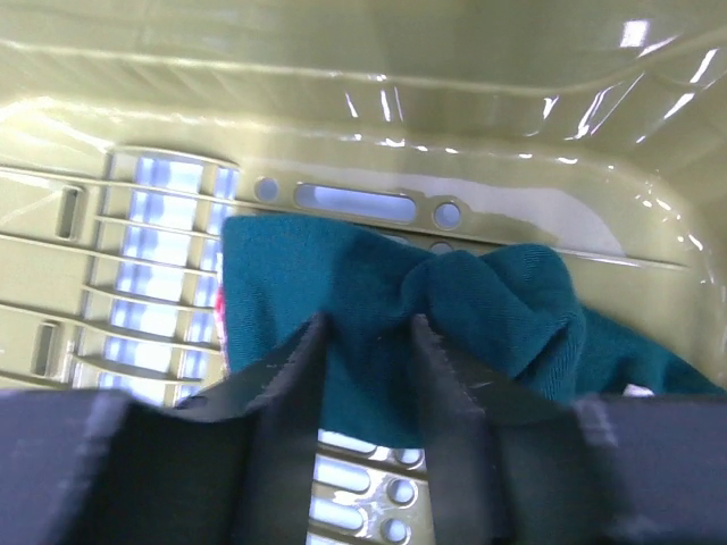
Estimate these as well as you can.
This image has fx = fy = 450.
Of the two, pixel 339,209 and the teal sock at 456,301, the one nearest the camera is the teal sock at 456,301.
